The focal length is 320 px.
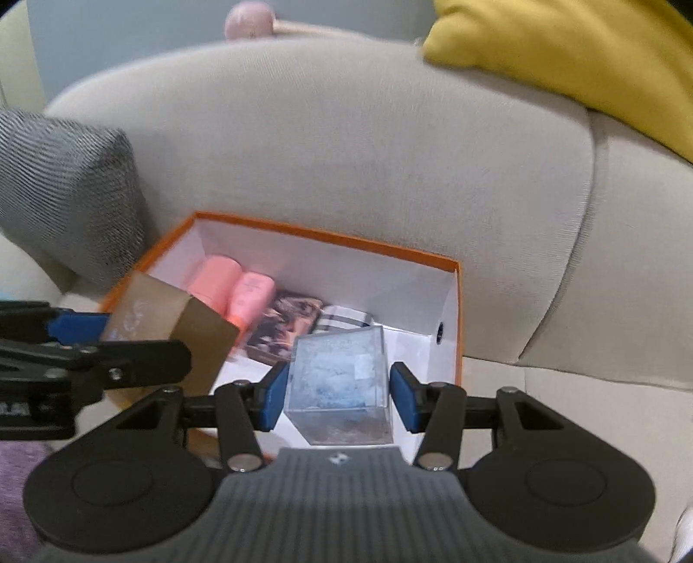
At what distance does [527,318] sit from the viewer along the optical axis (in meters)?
0.31

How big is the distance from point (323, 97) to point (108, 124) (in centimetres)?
30.0

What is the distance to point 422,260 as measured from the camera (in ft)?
0.98

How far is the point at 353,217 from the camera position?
0.991 ft

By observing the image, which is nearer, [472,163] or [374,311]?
[472,163]

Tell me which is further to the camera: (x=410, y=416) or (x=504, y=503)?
(x=410, y=416)

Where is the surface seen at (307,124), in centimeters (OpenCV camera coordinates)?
(-3.9, -16.0, 26.8)

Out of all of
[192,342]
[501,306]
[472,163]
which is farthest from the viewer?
[501,306]

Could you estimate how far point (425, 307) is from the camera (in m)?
0.33

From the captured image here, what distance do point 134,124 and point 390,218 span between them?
1.086 feet

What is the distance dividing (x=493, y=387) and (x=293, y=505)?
0.35m

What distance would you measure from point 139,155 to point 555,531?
452 mm

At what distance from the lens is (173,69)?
265 millimetres

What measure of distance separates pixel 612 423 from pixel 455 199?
0.35 meters

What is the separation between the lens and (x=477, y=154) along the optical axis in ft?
0.82

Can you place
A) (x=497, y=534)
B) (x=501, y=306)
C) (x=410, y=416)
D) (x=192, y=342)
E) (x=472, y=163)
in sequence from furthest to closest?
1. (x=501, y=306)
2. (x=472, y=163)
3. (x=192, y=342)
4. (x=410, y=416)
5. (x=497, y=534)

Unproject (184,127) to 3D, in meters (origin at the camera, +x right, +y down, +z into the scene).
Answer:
(-0.181, -0.186, 0.285)

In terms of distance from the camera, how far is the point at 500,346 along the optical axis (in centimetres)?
34.6

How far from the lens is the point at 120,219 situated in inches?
11.79

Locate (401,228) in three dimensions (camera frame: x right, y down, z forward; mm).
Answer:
(49, -65, 297)

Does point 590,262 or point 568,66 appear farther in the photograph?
point 590,262

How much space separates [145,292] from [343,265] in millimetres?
203

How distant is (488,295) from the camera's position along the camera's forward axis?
12.24 inches
